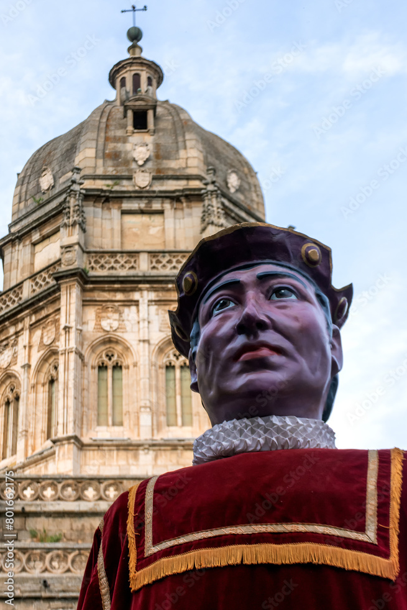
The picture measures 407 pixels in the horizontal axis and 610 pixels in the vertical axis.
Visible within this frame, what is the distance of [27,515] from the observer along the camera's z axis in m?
14.4

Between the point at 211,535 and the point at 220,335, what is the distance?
0.98 meters

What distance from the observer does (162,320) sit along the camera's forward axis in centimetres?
2609

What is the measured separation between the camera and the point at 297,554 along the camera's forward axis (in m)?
2.96

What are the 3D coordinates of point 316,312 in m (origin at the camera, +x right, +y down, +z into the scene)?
(0.52, 0.03, 3.90)

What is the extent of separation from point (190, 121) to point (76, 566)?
21944mm

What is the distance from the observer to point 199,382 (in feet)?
12.9

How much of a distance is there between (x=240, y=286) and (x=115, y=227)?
2446cm

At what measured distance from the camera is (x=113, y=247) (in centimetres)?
2762

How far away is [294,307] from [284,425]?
1.88 feet

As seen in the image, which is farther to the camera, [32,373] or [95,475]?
[32,373]

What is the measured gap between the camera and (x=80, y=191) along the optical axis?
28057mm

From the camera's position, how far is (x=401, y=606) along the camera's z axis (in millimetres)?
2810

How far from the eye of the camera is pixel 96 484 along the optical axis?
53.6ft

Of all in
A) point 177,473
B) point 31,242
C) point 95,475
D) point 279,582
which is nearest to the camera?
point 279,582

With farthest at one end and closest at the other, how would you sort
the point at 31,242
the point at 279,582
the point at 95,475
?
the point at 31,242 > the point at 95,475 > the point at 279,582

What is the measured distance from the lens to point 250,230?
13.1 feet

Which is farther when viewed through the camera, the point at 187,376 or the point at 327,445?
the point at 187,376

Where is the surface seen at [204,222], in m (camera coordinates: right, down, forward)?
(0.02, -2.67, 27.50)

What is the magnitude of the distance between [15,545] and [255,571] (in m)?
10.4

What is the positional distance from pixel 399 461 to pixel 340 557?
1.44ft

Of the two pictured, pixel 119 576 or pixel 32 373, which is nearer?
pixel 119 576

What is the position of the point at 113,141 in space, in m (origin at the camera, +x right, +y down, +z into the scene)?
(-3.27, -5.94, 30.74)
